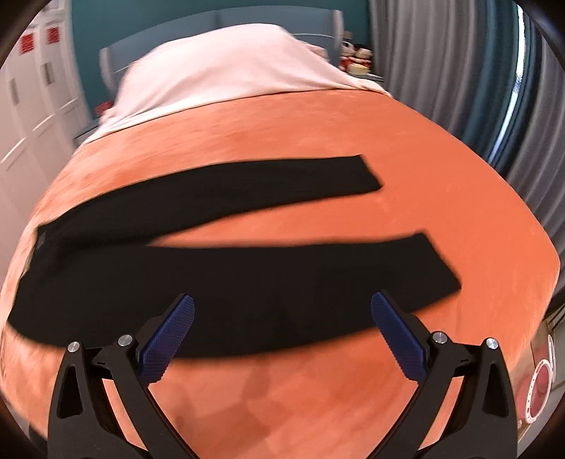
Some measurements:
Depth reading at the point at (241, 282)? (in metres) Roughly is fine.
0.25
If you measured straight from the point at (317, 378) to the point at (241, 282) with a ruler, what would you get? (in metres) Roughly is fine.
0.14
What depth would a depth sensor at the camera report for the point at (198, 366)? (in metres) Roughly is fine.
0.19
